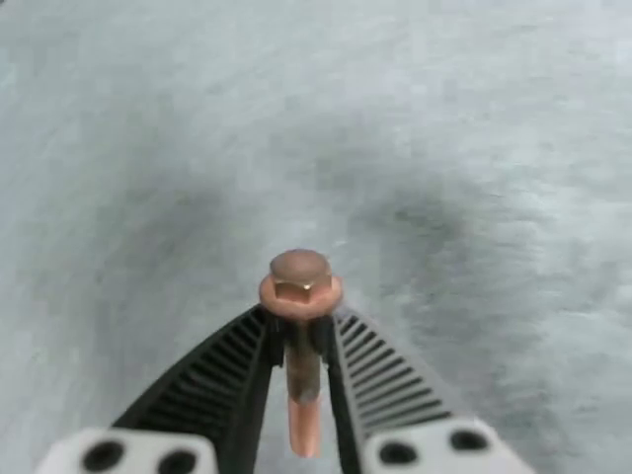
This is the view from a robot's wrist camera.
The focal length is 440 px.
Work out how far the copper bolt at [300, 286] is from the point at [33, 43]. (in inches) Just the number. 16.6
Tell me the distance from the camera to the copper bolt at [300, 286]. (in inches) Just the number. 4.5
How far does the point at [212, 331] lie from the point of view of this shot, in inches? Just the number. 11.2
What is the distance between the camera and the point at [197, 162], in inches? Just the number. 13.1
